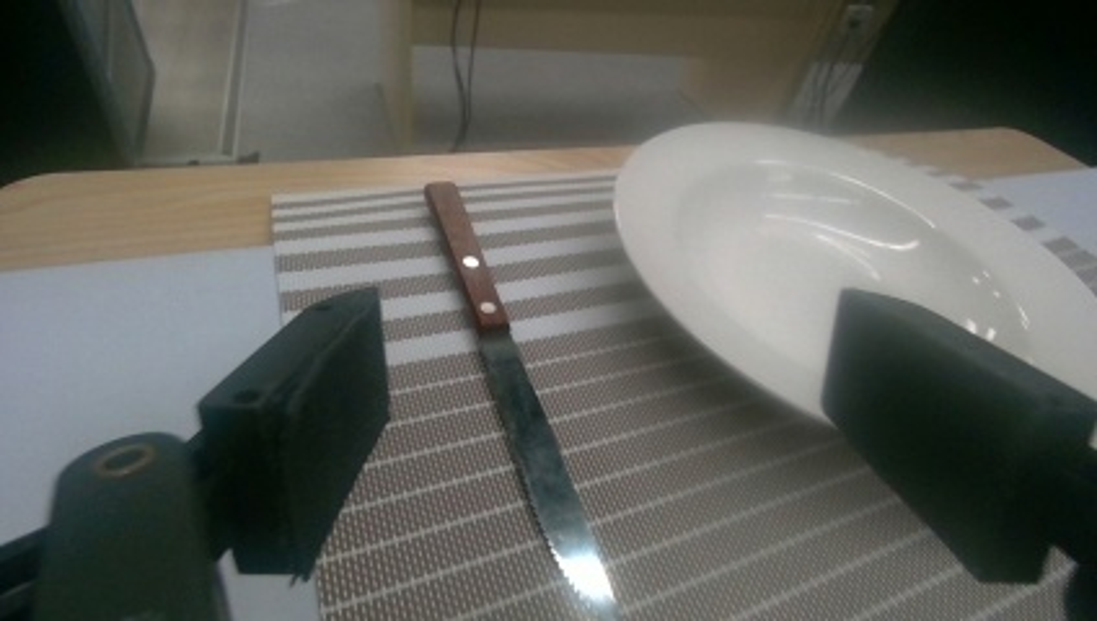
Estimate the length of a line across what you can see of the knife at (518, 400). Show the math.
Physical size ≈ 1.5 cm
Edge pixels: (497, 409), (536, 394)
Size in pixels = sqrt((536 - 497)^2 + (409 - 394)^2) = 42 px
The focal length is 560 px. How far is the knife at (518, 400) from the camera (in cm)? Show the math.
Depth = focal length * physical size / size in pixels = 560 * 1.5 / 42 = 20.0 cm
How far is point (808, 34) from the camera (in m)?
1.663
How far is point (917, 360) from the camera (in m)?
0.081
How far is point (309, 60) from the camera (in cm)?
193.8
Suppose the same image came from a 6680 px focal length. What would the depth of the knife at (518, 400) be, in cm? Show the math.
Depth = focal length * physical size / size in pixels = 6680 * 1.5 / 42 = 238.6 cm
